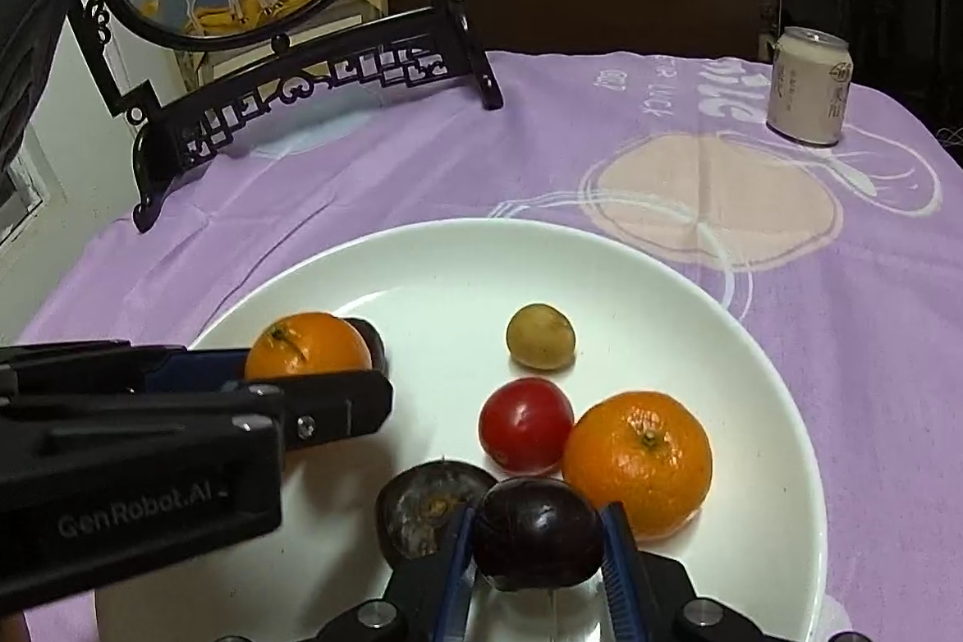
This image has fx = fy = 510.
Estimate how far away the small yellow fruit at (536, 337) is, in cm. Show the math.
Actual size ≈ 2.6 cm
Edge pixels: (506, 337), (575, 337)
Size in pixels = 575 − 506 = 69 px
Distance = focal length × actual size / size in pixels = 510 × 2.6 / 69 = 19.2 cm
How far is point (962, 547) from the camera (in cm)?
13.5
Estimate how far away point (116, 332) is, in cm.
26.2
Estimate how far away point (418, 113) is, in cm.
42.1
